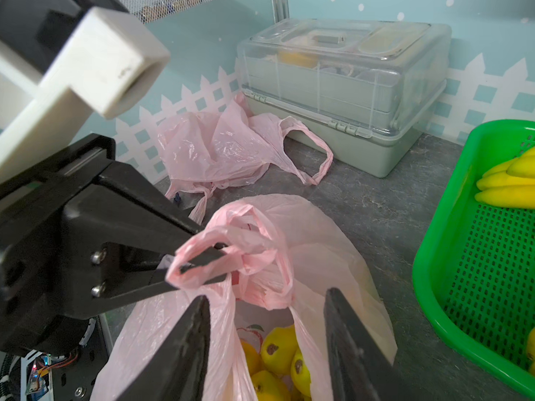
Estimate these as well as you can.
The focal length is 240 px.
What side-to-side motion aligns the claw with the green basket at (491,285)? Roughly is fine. 31 cm right
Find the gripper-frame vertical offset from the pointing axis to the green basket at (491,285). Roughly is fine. 18 cm down
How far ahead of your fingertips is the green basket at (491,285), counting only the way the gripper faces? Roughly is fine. 17 cm
